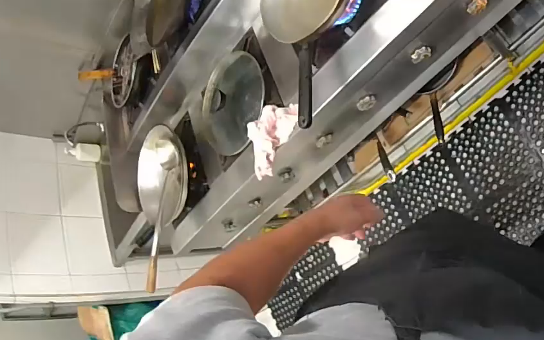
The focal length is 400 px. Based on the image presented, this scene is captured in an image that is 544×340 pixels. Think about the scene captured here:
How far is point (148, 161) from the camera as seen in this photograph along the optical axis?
1.394 metres

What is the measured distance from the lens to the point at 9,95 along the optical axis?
1.733m

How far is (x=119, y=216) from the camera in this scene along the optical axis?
1.940m

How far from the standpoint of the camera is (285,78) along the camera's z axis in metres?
1.057

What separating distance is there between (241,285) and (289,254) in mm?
107

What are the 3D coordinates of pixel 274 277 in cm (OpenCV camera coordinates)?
(-0.1, 13.4, 48.4)

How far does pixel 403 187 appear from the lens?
1566 millimetres

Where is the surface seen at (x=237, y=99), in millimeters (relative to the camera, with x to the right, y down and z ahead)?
(-102, -196, 1117)

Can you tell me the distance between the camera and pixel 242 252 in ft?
1.495

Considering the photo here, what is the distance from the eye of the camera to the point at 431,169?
146.1cm

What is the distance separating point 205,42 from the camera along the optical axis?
1297mm

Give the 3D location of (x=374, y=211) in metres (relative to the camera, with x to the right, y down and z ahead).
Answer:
(0.182, 0.078, 0.700)

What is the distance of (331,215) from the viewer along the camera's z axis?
0.615 m
